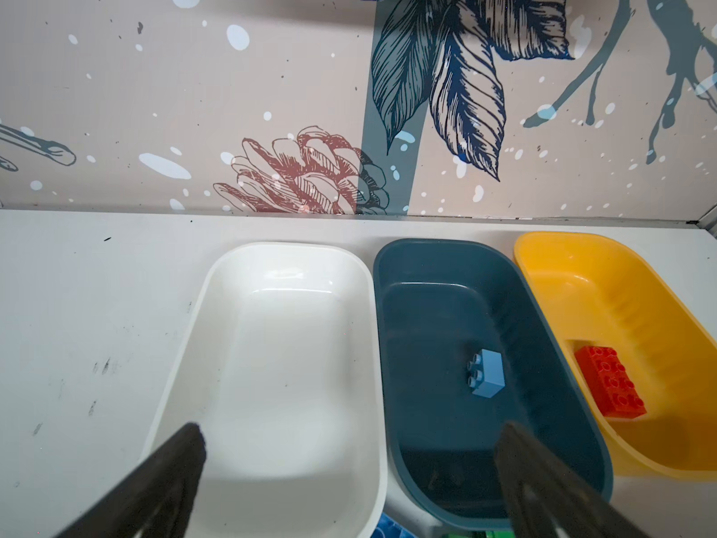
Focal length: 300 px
Where along the depth axis is the white tub at x=222, y=303, counting from the camera? [cm]
31.2cm
What is the true 3D distance from pixel x=172, y=36 to the white tub at x=222, y=303? [cm]
27.9cm
What's the distance from my viewpoint to the yellow tub at x=572, y=260? [cm]
41.3cm
How far does the camera sit from pixel x=438, y=402? [cm]
30.1cm
